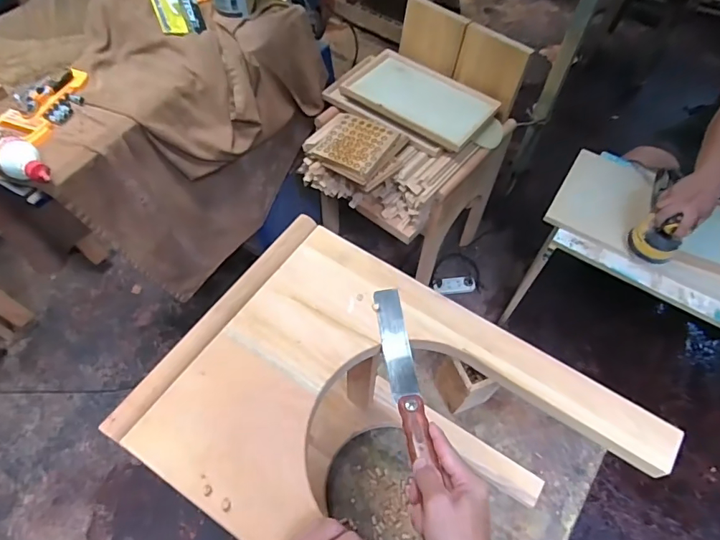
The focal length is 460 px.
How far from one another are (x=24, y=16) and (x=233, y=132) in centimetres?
173.3

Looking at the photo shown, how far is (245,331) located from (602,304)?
152.5 cm

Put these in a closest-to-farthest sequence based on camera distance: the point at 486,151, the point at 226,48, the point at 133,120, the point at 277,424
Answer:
the point at 277,424 < the point at 133,120 < the point at 226,48 < the point at 486,151

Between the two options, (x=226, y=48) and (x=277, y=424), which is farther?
(x=226, y=48)

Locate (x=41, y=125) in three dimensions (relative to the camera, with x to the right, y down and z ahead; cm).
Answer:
(-68.8, -30.7, 104.0)

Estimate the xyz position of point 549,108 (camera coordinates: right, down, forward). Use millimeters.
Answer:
(751, -626, 1872)

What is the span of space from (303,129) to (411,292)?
3.417 feet

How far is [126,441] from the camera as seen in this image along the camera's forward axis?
500 millimetres

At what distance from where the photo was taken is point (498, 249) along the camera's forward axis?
6.318 feet

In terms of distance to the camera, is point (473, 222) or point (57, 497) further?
point (473, 222)

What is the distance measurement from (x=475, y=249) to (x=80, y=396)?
1.599m

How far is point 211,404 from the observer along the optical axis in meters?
0.523

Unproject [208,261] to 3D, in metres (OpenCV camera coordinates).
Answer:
(-0.497, -0.021, 1.519)

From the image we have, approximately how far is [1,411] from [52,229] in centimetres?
73.7

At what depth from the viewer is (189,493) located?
0.468m

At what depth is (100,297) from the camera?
1.825 meters

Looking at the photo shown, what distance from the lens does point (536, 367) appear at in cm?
55.3

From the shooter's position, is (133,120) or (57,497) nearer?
(133,120)

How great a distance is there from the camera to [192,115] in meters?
1.193

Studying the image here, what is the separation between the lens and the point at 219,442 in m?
0.501

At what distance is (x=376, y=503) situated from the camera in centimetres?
88.5

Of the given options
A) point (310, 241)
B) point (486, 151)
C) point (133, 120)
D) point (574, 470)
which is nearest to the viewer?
point (310, 241)

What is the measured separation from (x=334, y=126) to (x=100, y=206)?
2.164 ft
